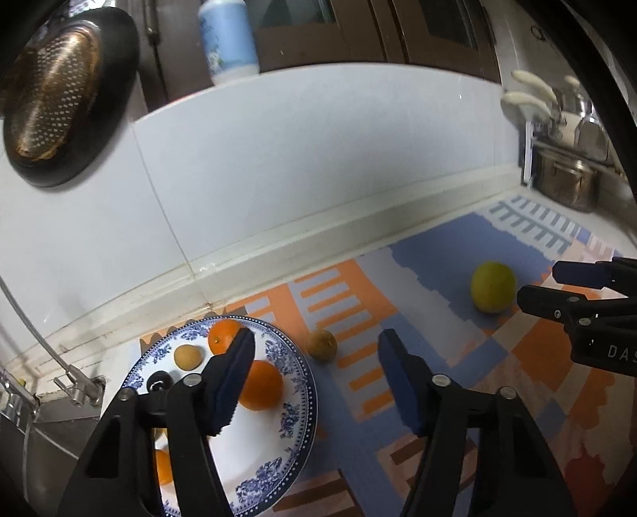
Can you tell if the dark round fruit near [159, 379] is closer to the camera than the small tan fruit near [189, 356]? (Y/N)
Y
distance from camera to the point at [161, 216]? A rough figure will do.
235 mm
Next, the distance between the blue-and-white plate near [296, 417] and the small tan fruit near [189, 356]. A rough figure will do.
124 mm
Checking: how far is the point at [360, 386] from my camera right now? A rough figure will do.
174 mm
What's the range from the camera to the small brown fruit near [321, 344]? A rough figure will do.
194 mm
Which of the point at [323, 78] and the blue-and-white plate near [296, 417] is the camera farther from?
the point at [323, 78]
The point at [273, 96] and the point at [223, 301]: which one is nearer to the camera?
the point at [273, 96]
